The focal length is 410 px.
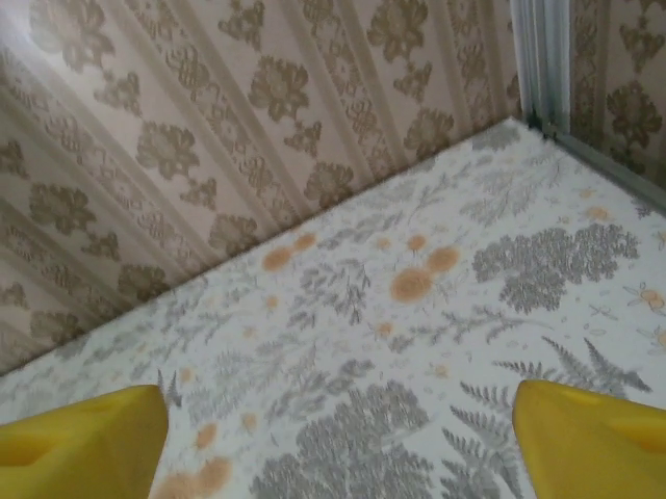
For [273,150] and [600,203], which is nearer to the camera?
[600,203]

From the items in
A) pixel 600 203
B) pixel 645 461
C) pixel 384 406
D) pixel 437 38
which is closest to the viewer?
pixel 645 461

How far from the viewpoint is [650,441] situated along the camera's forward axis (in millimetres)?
71

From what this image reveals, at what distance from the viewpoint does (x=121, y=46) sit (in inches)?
15.01

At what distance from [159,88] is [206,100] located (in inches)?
1.82

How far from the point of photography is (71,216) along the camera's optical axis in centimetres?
46.8

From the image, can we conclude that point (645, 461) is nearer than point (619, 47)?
Yes

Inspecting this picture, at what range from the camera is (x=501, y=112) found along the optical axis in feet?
1.705

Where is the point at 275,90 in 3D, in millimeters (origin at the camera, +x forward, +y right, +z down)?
(439, -66, -172)

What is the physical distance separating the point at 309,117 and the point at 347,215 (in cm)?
12.4

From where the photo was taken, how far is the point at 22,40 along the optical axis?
36.1cm

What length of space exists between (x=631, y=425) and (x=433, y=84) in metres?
0.467

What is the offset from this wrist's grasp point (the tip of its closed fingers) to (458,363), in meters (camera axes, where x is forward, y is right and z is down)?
(0.230, 0.096, 0.056)

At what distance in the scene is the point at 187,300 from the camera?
0.517 meters

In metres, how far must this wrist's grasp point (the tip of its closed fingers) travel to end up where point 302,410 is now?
0.278

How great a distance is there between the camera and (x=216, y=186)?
0.488 meters

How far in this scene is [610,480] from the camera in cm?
6.1

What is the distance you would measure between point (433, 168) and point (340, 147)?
0.385 feet

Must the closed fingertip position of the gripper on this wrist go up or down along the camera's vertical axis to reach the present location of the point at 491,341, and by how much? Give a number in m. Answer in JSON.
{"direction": "down", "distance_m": 0.039}

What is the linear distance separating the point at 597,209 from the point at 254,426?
1.205 feet

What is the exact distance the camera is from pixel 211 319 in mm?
474

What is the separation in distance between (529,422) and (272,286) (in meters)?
0.405

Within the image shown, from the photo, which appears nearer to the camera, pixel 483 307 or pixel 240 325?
pixel 483 307

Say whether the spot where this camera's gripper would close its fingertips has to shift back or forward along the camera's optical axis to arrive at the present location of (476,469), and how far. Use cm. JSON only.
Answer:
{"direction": "forward", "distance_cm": 17.6}

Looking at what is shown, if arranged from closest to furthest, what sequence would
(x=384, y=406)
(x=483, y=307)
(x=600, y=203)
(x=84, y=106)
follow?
(x=384, y=406) → (x=483, y=307) → (x=600, y=203) → (x=84, y=106)

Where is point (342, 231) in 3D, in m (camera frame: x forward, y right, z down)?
(0.489, 0.008, -0.021)

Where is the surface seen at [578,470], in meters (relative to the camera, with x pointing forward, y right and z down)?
(0.068, 0.041, 0.038)
